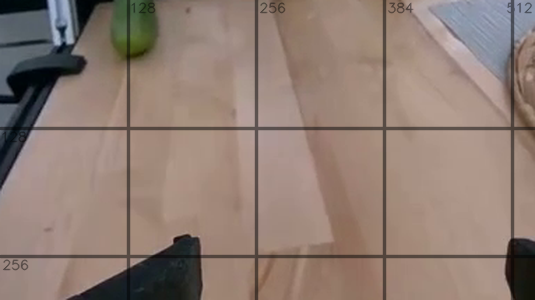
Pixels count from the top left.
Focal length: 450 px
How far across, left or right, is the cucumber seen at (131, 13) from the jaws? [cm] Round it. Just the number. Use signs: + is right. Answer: -19
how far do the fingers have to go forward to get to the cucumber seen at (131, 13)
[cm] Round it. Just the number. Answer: 35
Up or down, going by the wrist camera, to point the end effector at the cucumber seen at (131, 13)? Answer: up
